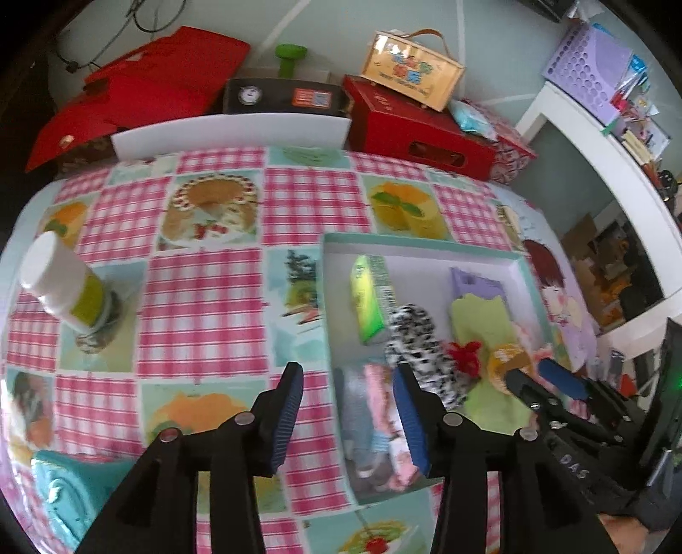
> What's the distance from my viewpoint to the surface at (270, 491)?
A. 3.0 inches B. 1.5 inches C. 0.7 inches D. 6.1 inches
D.
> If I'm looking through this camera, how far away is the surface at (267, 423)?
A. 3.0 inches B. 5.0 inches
A.
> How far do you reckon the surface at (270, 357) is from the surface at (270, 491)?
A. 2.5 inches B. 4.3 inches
B.
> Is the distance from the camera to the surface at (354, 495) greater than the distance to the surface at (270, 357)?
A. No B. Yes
A.
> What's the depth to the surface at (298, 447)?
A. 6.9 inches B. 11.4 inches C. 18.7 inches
A.
